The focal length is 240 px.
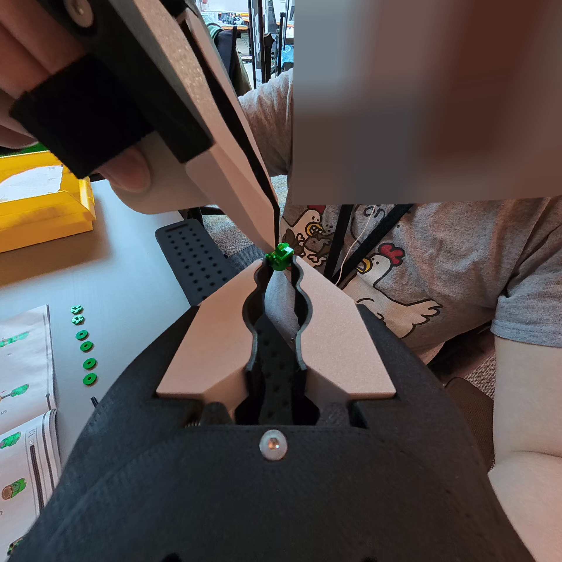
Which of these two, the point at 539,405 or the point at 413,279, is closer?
the point at 539,405

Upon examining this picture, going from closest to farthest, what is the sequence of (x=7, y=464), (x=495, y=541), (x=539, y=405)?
(x=495, y=541) → (x=539, y=405) → (x=7, y=464)

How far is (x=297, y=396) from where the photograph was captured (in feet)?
1.04

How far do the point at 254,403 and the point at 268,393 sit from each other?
0.02m

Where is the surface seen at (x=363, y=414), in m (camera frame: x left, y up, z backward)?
(-0.021, -0.033, -0.059)

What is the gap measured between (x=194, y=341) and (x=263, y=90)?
387 millimetres

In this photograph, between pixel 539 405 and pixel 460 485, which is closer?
pixel 460 485

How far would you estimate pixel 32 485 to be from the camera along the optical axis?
258 millimetres

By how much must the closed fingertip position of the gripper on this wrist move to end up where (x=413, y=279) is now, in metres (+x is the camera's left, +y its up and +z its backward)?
(-0.162, -0.013, -0.135)

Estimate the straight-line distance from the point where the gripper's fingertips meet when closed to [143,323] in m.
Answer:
0.35

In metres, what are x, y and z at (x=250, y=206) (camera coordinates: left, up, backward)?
(0.013, 0.032, -0.101)

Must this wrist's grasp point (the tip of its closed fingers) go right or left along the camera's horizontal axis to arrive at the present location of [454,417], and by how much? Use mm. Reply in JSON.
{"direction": "right", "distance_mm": 44}

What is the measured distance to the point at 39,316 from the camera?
0.39 meters

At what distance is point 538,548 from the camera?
0.14 m

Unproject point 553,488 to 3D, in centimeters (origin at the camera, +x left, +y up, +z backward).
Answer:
(-18.1, -13.8, -15.7)

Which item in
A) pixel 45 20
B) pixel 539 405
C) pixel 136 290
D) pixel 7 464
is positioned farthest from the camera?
pixel 136 290

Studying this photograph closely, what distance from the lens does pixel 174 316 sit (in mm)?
407

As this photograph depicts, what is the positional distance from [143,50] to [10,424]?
17.74 inches

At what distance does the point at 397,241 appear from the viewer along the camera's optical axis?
291mm

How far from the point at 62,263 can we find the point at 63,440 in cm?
33.8

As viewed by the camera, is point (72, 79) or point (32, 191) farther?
point (32, 191)

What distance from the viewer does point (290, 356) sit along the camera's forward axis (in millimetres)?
352

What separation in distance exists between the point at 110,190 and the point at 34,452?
0.60 m

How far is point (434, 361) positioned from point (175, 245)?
0.68 meters

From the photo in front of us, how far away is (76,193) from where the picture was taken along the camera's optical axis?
61.1 cm

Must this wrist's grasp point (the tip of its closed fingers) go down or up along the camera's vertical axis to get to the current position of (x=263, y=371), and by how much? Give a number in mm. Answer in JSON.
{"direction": "down", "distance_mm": 143}

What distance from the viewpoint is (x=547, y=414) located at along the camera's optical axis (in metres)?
0.19
